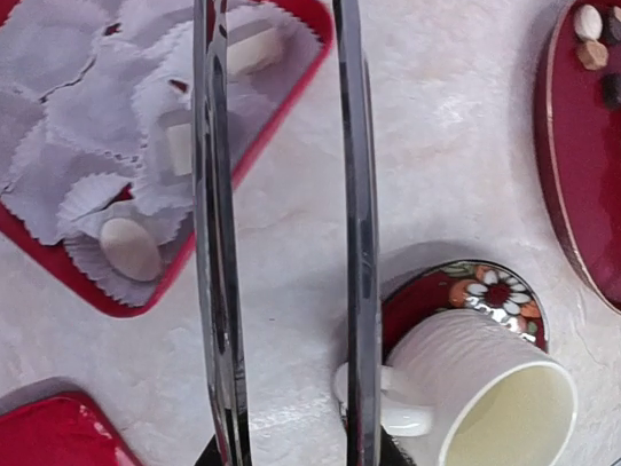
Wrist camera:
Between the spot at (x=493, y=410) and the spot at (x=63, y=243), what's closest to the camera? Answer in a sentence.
The spot at (x=63, y=243) is in front.

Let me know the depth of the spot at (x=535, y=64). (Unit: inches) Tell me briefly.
About 10.2 in.

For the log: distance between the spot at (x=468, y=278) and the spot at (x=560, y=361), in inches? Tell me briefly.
About 5.4 in apart.

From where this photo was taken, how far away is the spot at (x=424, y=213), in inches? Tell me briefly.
9.8 in, roughly.

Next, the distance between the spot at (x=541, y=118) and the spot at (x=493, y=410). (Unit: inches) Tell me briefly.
roughly 8.1 in

